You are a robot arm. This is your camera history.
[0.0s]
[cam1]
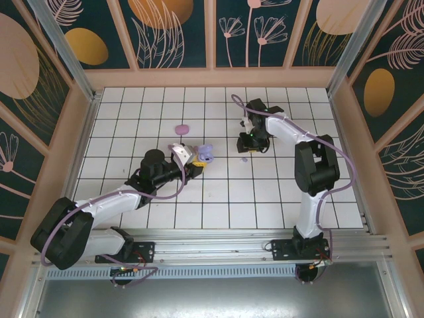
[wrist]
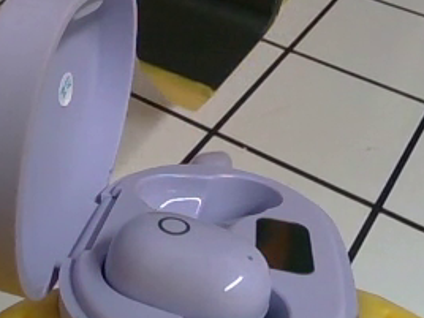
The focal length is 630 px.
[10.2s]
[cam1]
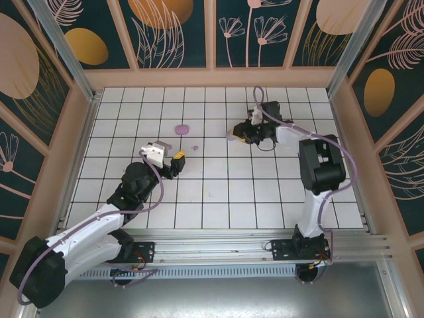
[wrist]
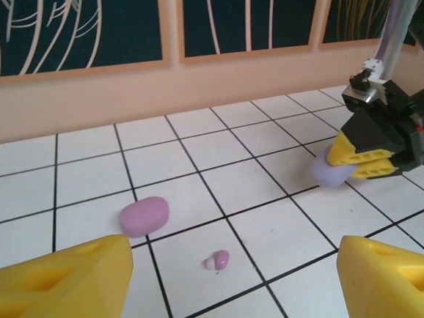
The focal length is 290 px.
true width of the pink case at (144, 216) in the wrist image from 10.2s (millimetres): 60
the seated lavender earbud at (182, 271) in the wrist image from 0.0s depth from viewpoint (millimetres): 75
